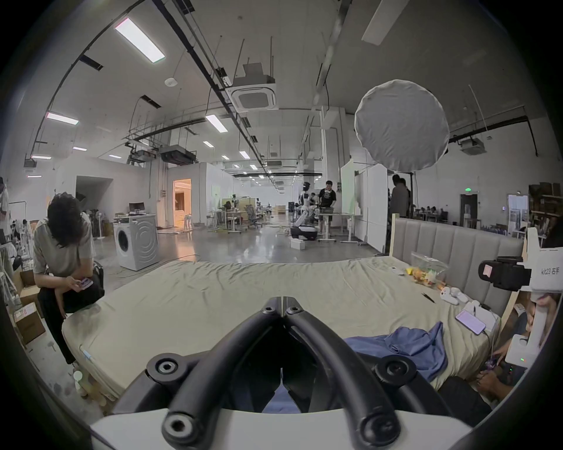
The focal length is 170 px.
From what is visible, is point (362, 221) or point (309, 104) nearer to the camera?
point (362, 221)

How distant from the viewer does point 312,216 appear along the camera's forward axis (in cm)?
452.8

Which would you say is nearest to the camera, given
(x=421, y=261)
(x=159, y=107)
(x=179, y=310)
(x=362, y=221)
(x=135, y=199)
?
(x=179, y=310)

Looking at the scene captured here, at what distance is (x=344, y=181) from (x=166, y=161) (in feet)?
23.51

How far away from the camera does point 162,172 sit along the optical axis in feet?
20.39

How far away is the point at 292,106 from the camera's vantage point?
18.772 feet

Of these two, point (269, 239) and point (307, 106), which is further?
point (307, 106)

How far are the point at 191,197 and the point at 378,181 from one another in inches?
280.70

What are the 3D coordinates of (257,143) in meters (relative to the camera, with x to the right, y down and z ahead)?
(-1.287, -4.383, 8.140)

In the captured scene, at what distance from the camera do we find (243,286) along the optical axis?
87.2 centimetres

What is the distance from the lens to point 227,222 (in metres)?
6.22

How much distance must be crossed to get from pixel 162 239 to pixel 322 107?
7.50 meters

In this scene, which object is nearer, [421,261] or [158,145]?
[421,261]

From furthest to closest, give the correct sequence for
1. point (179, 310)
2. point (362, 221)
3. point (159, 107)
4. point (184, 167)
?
1. point (184, 167)
2. point (159, 107)
3. point (362, 221)
4. point (179, 310)

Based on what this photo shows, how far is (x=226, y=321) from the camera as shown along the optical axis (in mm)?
564

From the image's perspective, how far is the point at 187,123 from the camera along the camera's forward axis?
4.18 metres

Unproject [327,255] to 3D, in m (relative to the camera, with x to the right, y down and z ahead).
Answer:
(0.853, 0.556, 3.004)

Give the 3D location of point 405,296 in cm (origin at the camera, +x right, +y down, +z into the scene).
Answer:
(63.2, 36.1, 65.6)

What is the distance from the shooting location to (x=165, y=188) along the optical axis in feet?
21.62

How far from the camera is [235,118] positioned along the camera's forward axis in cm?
420.7

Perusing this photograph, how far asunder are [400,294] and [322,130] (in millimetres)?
6954

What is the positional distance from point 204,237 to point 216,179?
3633 millimetres

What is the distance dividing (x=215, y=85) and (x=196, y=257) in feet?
11.98
